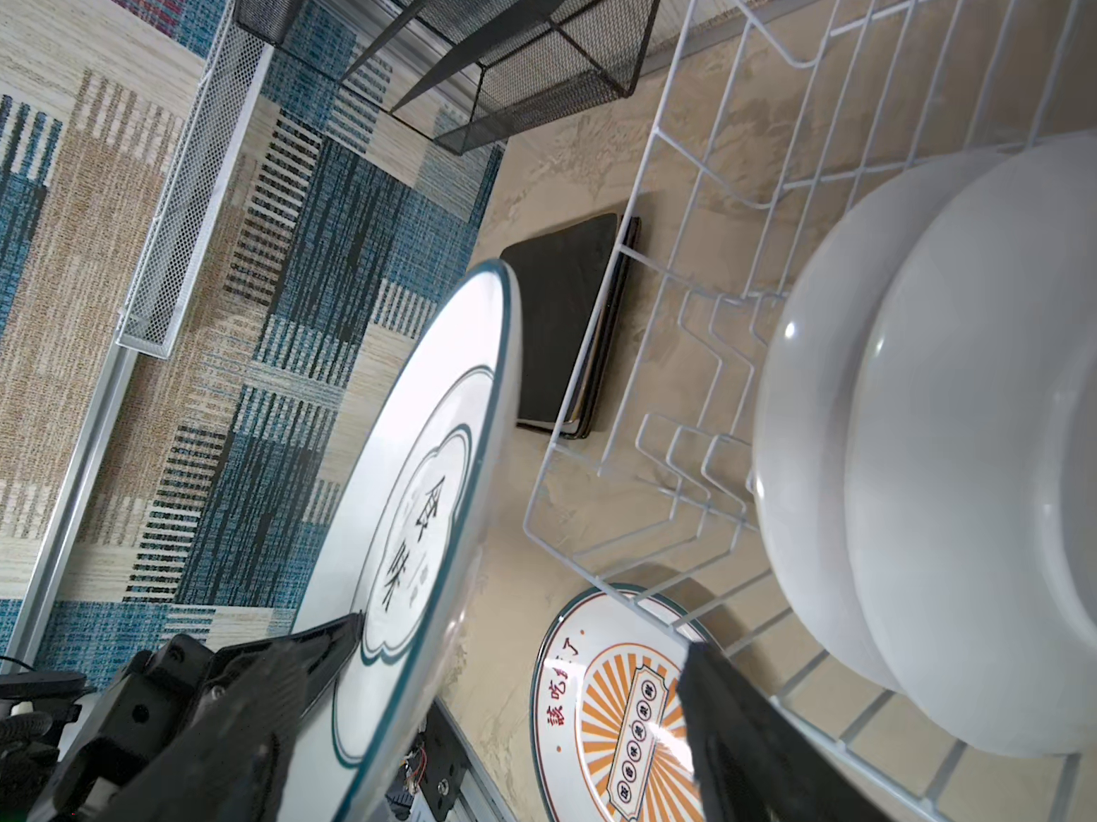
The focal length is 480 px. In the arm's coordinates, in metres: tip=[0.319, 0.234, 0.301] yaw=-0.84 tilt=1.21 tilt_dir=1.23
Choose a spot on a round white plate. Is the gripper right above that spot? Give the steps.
Round white plate: at (610, 733)
Going straight down, the gripper lands at: (902, 672)
Error right in the picture ≈ -0.197 m
Error up in the picture ≈ -0.036 m
Picture right, in the arm's axes = (cos(yaw), sin(yaw)) = (cos(-0.84), sin(-0.84)) = (0.667, -0.745)
Picture up, in the arm's axes = (-sin(yaw), cos(yaw)) = (0.745, 0.667)
Move = error right * picture right + error up * picture up = -0.197 * (0.667, -0.745) + (-0.036) * (0.745, 0.667) = (-0.158, 0.123) m
Goal = tip + move = (0.319, 0.234) + (-0.158, 0.123) = (0.161, 0.357) m
Length of the move = sqrt((-0.158)^2 + 0.123^2) = 0.200 m
Lined up (within 0.02 m)? 0.200 >= 0.02, so no
